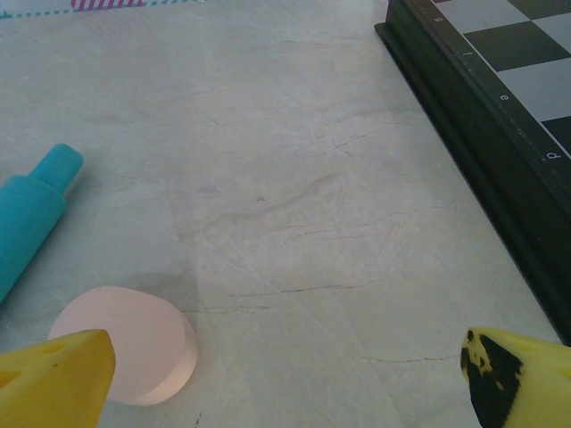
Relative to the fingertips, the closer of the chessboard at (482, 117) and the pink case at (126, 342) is the pink case.
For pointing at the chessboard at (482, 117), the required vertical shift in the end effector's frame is up.
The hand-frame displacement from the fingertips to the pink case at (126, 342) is 63 millimeters left, 33 millimeters down and 33 millimeters forward.
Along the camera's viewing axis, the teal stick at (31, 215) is 183 millimeters out.
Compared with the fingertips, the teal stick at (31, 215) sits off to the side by 134 millimeters left.
